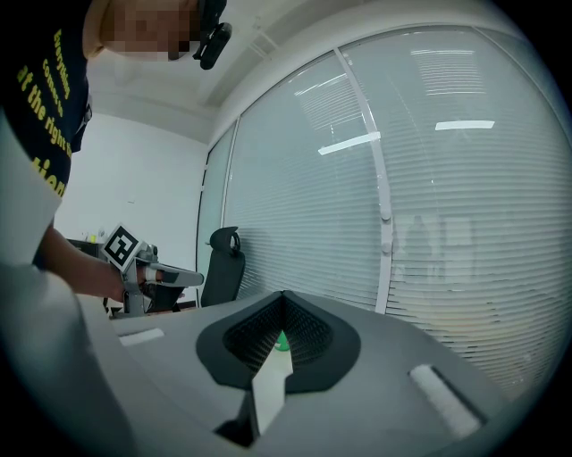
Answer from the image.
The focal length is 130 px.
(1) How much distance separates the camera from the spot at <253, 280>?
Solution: About 77.0 cm.
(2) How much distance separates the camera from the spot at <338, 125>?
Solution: About 48.5 cm.
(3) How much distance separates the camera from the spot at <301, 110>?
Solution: About 62.5 cm.
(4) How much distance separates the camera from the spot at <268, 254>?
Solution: About 70.0 cm.
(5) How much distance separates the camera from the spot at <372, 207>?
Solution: About 39.7 cm.
